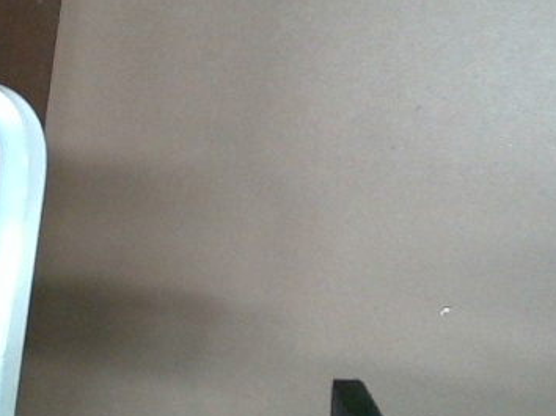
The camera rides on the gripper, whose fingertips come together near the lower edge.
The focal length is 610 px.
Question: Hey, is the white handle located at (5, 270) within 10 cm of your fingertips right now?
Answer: Yes

